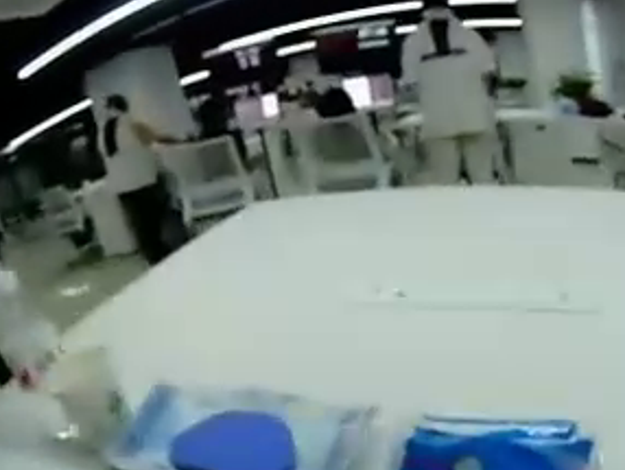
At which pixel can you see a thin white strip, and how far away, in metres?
[462,296], 0.529 metres

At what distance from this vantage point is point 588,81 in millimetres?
2961

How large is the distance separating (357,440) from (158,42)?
4.604 meters

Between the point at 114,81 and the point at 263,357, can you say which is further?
the point at 114,81

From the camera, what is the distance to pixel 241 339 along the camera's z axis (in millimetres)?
520

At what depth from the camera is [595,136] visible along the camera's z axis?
2.740 meters

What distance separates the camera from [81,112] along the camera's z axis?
415.4 cm

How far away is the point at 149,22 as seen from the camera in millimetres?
4050

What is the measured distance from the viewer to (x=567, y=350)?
0.388 meters

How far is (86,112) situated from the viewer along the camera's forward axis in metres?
4.163

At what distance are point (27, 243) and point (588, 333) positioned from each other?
4.561 m

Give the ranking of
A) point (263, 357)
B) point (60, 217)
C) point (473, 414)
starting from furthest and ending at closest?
point (60, 217)
point (263, 357)
point (473, 414)

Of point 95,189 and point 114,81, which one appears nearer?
point 95,189

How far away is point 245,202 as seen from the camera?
3.032 metres

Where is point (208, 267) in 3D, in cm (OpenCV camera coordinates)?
(-18.1, 5.5, 80.3)

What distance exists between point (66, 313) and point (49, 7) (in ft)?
8.187

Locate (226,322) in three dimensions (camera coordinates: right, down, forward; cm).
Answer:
(-10.9, 11.0, 57.4)

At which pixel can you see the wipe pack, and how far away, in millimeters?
[237,449], 323 millimeters

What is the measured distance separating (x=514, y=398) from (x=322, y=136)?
91.19 inches
